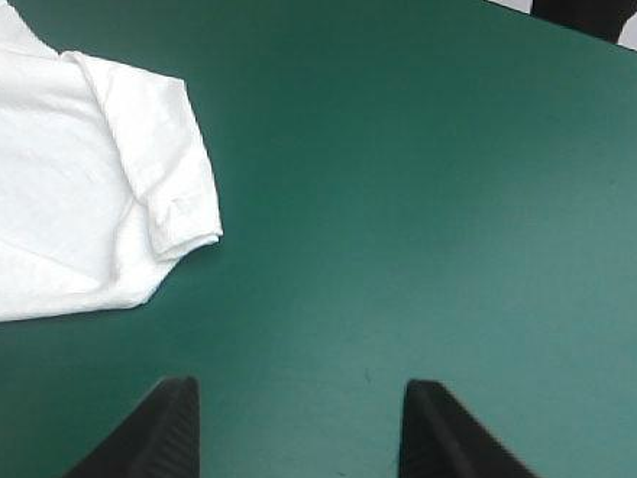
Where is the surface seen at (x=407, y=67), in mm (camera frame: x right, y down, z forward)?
(75, -145, 610)

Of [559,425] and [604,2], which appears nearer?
[559,425]

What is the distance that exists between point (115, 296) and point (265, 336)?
0.11 m

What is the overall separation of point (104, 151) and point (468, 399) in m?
0.33

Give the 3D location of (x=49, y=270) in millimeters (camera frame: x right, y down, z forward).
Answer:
(-192, 22, 507)

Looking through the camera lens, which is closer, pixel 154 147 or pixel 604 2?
pixel 154 147

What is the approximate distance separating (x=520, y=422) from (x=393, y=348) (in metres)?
0.09

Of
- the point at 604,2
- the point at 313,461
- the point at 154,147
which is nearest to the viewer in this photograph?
the point at 313,461

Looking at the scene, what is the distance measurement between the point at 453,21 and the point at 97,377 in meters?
0.42

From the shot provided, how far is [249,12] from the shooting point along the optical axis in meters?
0.64

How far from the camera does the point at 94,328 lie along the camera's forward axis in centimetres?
49.1

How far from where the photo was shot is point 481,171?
0.56m

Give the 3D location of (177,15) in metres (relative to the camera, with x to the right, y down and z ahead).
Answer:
(-0.126, -0.199, 0.635)

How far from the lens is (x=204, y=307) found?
1.640ft

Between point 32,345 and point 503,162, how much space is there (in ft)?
1.22

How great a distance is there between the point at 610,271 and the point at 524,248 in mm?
60

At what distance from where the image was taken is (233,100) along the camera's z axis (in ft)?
1.94

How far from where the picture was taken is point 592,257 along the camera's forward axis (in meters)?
0.53

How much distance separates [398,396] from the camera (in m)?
0.47

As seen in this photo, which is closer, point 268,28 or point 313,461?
point 313,461

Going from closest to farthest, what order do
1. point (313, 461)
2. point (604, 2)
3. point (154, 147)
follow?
point (313, 461) < point (154, 147) < point (604, 2)

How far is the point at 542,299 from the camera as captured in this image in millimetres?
509

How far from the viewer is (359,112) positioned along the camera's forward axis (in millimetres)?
586
